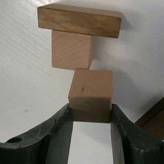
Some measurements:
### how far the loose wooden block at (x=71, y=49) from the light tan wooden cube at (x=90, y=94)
About 3.9 cm.

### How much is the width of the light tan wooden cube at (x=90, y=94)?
About 2.9 cm.

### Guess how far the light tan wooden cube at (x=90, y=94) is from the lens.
About 12.4 cm.

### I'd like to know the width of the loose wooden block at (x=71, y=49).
About 3.2 cm.

